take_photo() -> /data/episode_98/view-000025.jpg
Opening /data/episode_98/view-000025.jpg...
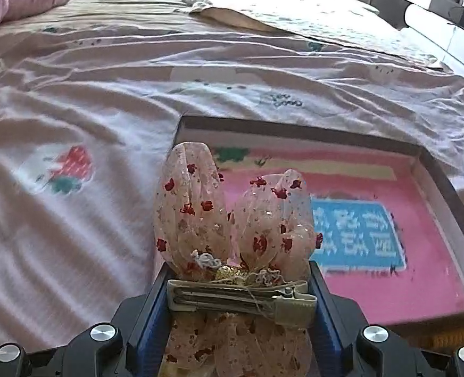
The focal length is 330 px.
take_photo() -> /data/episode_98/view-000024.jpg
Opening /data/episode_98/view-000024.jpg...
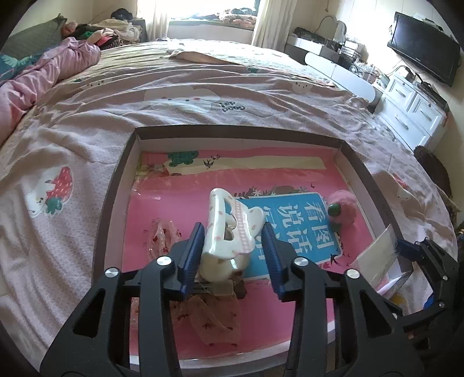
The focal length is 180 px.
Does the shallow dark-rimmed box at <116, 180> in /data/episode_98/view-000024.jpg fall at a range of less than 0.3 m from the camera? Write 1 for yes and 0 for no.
1
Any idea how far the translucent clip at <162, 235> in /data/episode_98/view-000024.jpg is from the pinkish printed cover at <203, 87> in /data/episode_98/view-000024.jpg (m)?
0.315
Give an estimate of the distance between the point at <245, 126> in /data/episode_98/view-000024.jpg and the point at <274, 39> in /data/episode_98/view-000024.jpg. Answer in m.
2.652
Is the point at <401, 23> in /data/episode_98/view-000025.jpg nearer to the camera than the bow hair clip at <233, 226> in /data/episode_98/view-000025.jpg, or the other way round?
bow hair clip at <233, 226> in /data/episode_98/view-000025.jpg
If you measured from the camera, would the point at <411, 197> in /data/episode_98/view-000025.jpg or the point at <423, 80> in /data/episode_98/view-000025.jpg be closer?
point at <411, 197> in /data/episode_98/view-000025.jpg
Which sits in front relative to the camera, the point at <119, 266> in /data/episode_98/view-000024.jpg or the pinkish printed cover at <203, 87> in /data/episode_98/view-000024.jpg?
point at <119, 266> in /data/episode_98/view-000024.jpg
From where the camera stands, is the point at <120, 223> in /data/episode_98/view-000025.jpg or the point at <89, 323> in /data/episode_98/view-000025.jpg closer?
point at <89, 323> in /data/episode_98/view-000025.jpg
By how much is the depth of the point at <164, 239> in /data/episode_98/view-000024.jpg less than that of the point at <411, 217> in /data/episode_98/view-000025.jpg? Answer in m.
0.195
